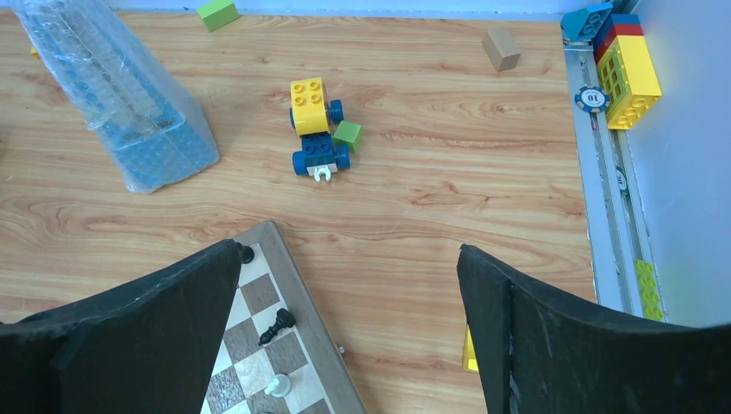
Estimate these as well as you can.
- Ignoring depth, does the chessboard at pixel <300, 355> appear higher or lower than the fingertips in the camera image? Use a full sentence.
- In the camera image, the chessboard at pixel <300, 355> appears lower than the fingertips.
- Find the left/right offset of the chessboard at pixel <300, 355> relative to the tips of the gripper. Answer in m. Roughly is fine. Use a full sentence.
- The lateral shift required before the jaws line up with the chessboard is 0.05m left.
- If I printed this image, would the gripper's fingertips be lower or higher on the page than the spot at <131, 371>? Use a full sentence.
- The gripper's fingertips are higher in the image.
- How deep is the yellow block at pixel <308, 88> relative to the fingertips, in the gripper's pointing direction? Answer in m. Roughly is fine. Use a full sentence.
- Along where the gripper points, the separation between its tips and the yellow block at pixel <308, 88> is 0.24m.
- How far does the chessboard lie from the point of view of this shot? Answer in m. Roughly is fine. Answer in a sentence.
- The distance between the camera and the chessboard comes out to 0.32m.
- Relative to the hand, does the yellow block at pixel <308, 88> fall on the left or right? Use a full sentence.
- The side of the gripper that the yellow block at pixel <308, 88> is on is the left.
